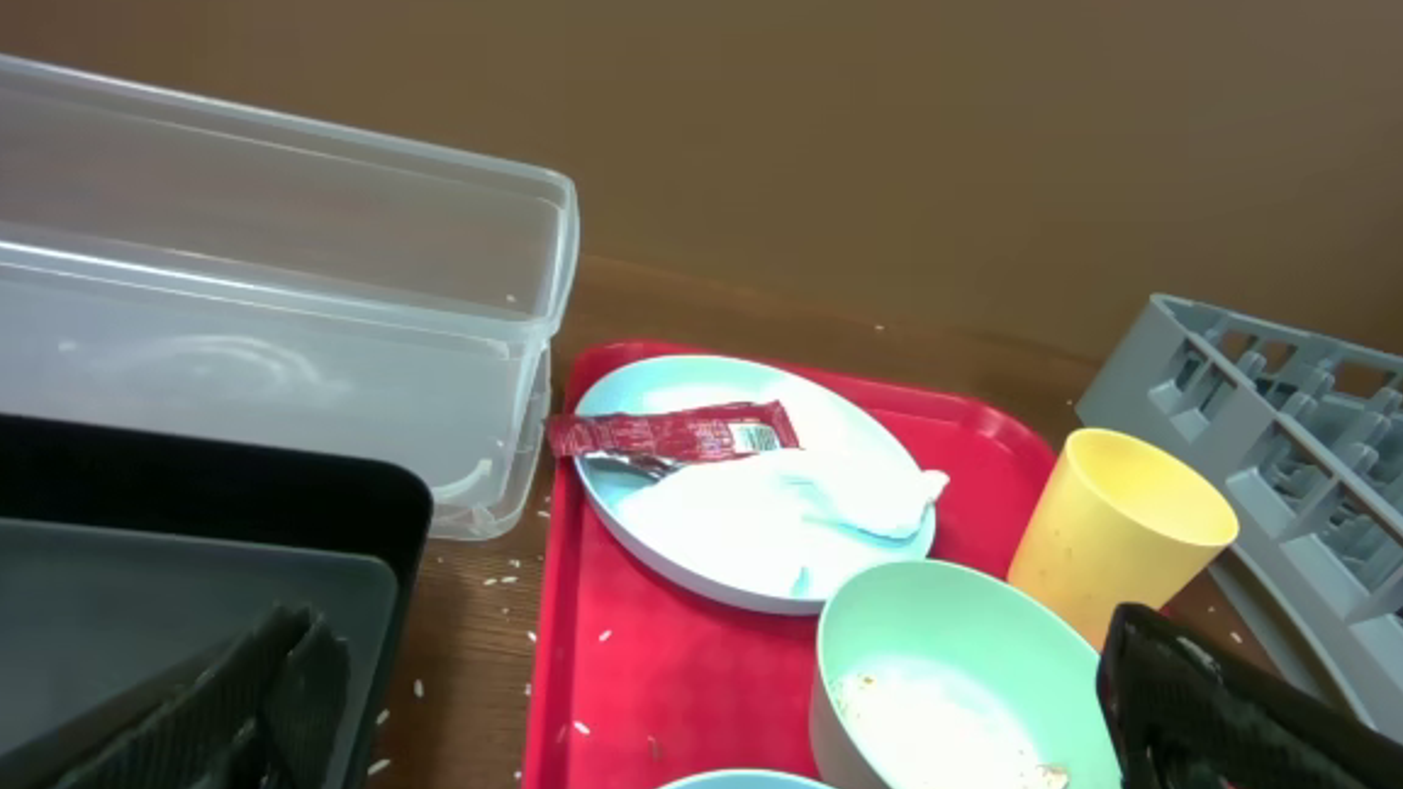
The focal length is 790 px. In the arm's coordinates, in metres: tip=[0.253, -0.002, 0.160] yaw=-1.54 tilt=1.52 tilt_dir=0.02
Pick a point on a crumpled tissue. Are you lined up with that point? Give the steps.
Crumpled tissue: pixel (880, 497)
Spot straight below the gripper: below the image
Gap right in the image ≈ 0.123 m
Gap up in the image ≈ 0.247 m
Image right, in the arm's axes = (cos(yaw), sin(yaw)) = (cos(-1.54), sin(-1.54)) = (0.031, -1.000)
Image up, in the arm's axes = (-sin(yaw), cos(yaw)) = (1.000, 0.031)
Move = gap right * image right + gap up * image up = 0.123 * (0.031, -1.000) + 0.247 * (1.000, 0.031) = (0.251, -0.115) m
Goal = tip + move = (0.253, -0.002) + (0.251, -0.115) = (0.504, -0.117) m
Length of the move = sqrt(0.251^2 + (-0.115)^2) = 0.276 m
Lined up (within 0.02 m)? 0.276 >= 0.02, so no
